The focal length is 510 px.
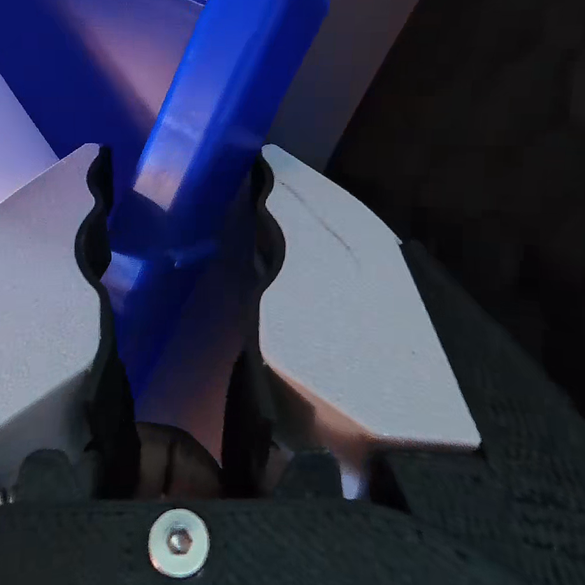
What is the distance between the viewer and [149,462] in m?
0.155

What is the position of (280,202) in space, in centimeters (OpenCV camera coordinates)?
(-0.3, -1.9, 10.3)

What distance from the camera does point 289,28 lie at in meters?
0.100

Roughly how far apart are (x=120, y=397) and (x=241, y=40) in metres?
0.069

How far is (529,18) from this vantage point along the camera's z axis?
0.356ft

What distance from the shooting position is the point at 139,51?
0.147m

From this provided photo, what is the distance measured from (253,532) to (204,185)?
0.234 feet

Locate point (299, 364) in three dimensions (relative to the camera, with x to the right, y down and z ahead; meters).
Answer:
(0.000, 0.009, 0.076)

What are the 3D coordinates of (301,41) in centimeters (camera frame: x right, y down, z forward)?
(0.2, -5.6, 10.8)

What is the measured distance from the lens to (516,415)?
0.076 m

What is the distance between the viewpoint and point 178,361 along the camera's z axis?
0.169 metres

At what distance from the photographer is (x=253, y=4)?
0.092 metres

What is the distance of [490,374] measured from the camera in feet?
0.263

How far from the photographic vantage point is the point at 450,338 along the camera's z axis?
8.4cm
